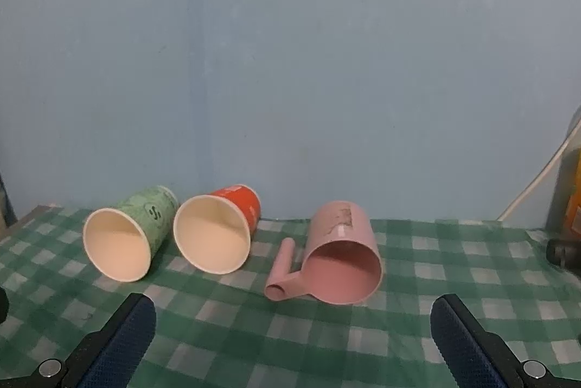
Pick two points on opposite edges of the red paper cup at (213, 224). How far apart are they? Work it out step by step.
True size ≈ 8.8 cm
Opposite edges: (176, 214), (251, 236)
Size in pixels = √((251 − 176)² + (236 − 214)²) = 78 px
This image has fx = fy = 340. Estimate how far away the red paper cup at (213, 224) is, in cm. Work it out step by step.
Depth = focal length × true size / size in pixels = 340 × 8.8 / 78 = 38.4 cm
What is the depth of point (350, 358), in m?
0.25
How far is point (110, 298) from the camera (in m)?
0.30
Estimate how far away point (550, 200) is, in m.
0.40
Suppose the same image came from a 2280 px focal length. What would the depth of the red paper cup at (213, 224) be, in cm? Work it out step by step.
Depth = focal length × true size / size in pixels = 2280 × 8.8 / 78 = 257.2 cm
